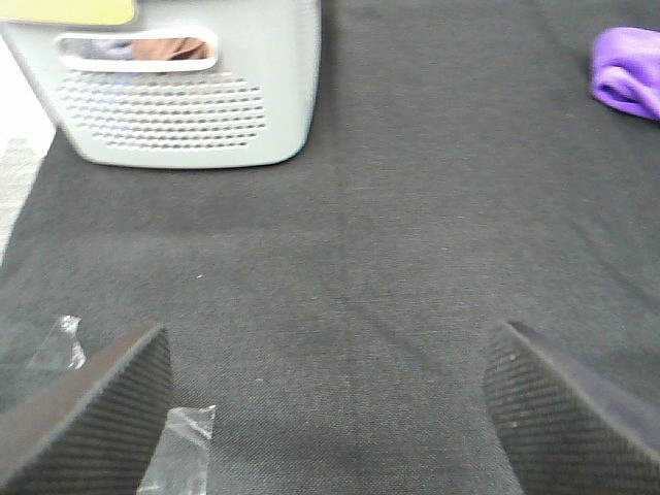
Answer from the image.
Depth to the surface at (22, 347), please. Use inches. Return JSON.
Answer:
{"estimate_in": 15}
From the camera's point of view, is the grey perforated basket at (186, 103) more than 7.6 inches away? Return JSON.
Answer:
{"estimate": true}
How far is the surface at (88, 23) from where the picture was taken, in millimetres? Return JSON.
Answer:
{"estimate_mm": 362}
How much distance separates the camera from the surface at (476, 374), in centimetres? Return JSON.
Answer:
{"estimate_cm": 37}
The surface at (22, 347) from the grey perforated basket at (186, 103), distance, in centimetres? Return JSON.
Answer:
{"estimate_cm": 23}
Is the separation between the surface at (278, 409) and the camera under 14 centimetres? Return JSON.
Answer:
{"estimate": false}
